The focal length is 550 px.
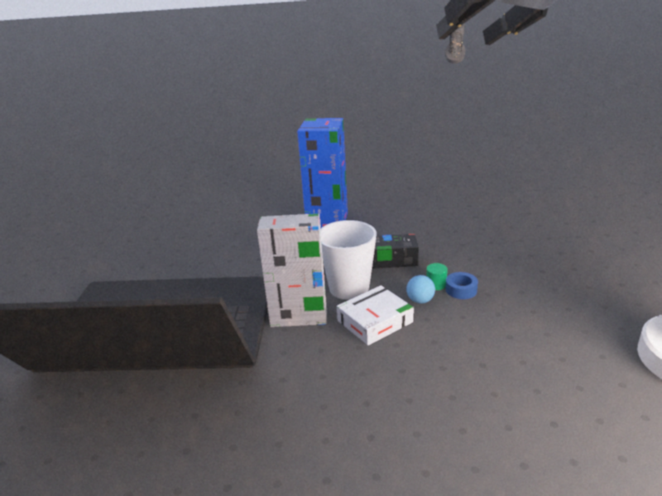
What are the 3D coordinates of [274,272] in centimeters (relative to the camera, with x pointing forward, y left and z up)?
(77.7, 8.0, -3.4)

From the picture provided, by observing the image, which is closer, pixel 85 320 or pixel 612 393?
pixel 85 320

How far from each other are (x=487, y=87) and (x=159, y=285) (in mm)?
1475

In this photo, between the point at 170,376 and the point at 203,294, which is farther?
the point at 203,294

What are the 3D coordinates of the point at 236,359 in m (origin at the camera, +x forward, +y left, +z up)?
(0.723, 0.124, -0.146)

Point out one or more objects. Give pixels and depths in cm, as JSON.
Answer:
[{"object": "box", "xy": [375, 314], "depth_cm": 79.1}, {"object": "cylinder", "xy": [437, 275], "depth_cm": 87.0}, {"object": "laptop", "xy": [140, 326], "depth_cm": 63.0}]

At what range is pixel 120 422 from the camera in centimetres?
67.6

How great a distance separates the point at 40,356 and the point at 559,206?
3.136ft

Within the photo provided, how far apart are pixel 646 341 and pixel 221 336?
534 mm

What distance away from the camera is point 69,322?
0.62 meters

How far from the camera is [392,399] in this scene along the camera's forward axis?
68.4 centimetres

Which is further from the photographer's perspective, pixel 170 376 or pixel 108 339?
pixel 170 376

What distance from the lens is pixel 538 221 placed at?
1.07 metres

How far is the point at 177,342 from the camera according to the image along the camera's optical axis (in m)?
0.67

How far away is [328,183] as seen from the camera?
3.389ft

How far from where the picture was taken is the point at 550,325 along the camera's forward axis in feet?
2.60

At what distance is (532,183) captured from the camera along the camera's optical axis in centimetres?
122.3

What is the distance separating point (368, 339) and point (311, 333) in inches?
3.47
